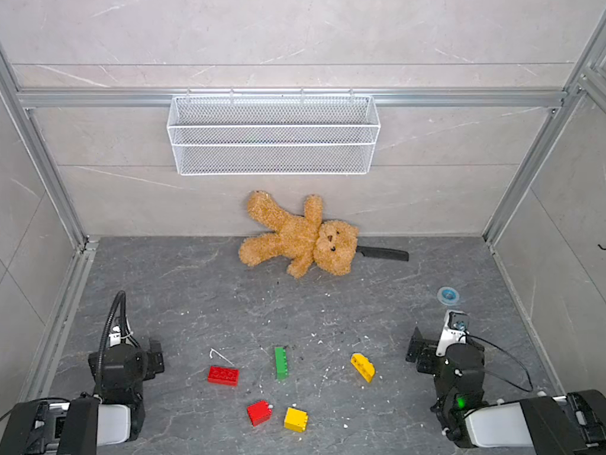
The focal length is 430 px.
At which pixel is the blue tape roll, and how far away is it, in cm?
(448, 296), 110.3 cm
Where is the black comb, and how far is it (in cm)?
(386, 253), 119.6 cm
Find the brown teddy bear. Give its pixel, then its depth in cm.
(306, 239), 113.4 cm
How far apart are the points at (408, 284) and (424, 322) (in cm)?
12.0
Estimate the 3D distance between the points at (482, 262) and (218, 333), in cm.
74.7
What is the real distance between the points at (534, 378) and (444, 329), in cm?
32.2
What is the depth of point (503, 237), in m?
1.245
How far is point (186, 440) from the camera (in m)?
0.876
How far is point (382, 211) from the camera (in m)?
1.210
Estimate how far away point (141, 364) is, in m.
0.862
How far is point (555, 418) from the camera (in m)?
0.494
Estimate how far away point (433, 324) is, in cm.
105.1
